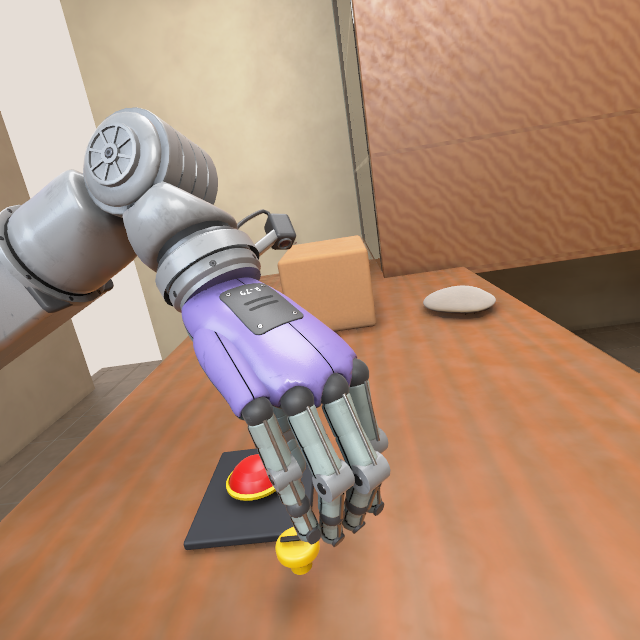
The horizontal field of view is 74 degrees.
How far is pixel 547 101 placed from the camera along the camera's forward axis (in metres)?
1.257

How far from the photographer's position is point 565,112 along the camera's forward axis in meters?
1.263

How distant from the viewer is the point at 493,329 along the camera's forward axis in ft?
2.734

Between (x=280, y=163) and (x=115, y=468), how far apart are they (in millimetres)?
2615

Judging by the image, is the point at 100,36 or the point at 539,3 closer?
the point at 539,3

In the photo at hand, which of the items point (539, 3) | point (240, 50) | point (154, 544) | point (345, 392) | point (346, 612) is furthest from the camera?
point (240, 50)

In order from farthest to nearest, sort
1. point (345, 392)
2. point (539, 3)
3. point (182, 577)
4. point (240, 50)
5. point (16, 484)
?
point (240, 50) → point (16, 484) → point (539, 3) → point (182, 577) → point (345, 392)

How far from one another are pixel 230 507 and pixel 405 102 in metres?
1.235

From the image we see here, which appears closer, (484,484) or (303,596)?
(303,596)

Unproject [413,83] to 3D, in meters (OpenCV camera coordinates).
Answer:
(0.277, -0.701, 1.256)

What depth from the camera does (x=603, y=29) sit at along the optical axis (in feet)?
3.931

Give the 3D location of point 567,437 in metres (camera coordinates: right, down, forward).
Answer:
(0.282, 0.134, 0.483)

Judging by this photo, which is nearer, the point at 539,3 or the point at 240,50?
the point at 539,3

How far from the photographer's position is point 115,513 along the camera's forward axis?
1.577 feet

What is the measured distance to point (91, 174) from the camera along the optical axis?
255mm

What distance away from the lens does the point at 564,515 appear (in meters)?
0.380

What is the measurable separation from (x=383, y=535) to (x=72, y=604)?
0.922ft

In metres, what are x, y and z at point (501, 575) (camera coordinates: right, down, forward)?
(0.143, 0.202, 0.335)

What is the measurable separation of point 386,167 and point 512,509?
1.138 m

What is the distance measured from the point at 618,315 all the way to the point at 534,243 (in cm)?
226.5

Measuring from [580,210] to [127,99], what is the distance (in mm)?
2764

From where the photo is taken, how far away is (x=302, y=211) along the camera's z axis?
295.0cm

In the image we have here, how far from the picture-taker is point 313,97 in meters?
2.737
